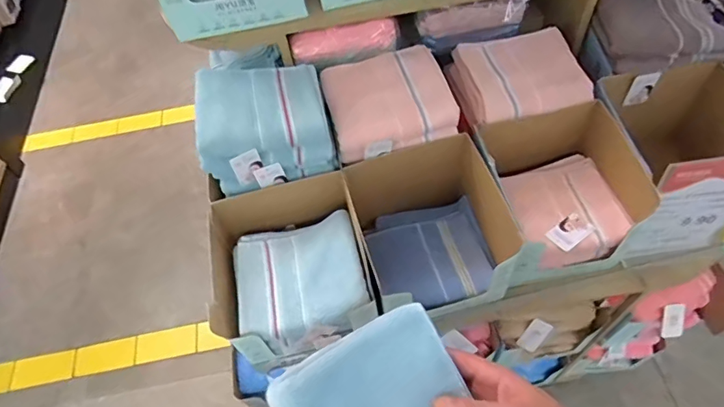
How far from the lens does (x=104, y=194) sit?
210.2 cm

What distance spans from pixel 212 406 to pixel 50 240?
107.4cm

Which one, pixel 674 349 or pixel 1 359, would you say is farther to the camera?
pixel 1 359

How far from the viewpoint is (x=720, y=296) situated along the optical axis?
92.9cm

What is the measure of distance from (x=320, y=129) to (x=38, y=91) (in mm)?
2350

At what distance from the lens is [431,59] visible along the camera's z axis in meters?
0.753

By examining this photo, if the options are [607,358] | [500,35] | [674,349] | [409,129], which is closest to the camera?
[409,129]

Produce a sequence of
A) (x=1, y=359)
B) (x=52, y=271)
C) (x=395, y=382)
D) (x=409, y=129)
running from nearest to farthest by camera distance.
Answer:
(x=395, y=382) → (x=409, y=129) → (x=1, y=359) → (x=52, y=271)

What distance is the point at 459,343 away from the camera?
0.881 m

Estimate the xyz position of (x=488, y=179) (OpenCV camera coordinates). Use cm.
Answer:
(19.0, -3.7, 71.3)

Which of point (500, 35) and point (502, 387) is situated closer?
point (502, 387)

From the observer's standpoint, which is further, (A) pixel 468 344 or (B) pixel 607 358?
(B) pixel 607 358

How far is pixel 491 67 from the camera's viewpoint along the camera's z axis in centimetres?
78.8

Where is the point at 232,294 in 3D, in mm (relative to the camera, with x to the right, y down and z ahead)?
(-180, 127, 658)

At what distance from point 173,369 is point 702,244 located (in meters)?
1.541

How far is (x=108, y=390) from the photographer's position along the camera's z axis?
5.155 ft

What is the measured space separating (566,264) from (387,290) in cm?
28.1

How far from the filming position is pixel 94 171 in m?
2.153

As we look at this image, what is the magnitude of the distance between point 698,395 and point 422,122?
1.321 m

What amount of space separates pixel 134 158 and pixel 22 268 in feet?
2.070

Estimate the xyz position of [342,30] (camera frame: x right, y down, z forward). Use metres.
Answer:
(-0.032, -0.277, 0.762)

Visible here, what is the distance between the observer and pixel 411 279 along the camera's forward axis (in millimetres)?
750

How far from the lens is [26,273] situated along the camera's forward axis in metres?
1.862
